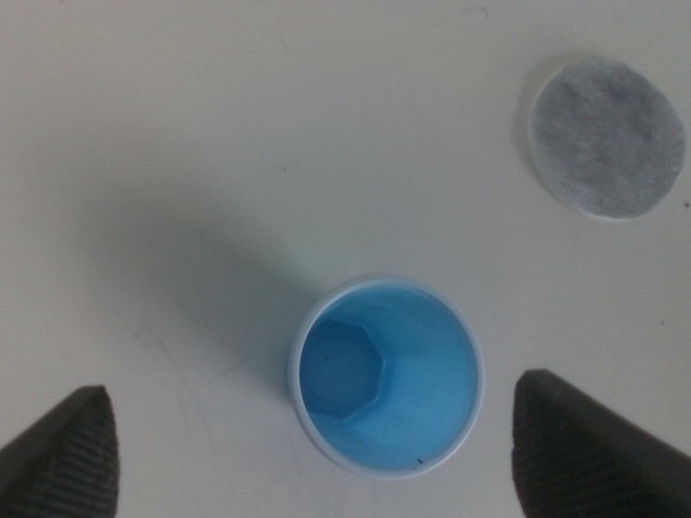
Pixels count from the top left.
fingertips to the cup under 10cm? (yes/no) No.
